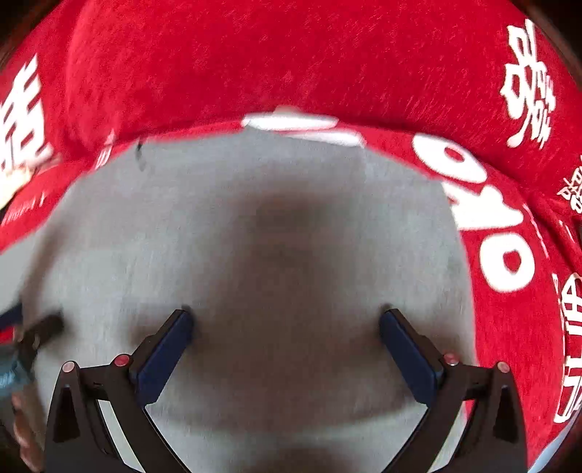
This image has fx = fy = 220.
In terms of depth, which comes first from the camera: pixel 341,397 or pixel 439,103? pixel 341,397
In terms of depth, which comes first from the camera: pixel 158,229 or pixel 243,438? pixel 243,438
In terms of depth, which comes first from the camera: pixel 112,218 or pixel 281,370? pixel 281,370
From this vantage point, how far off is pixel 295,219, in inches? 5.6
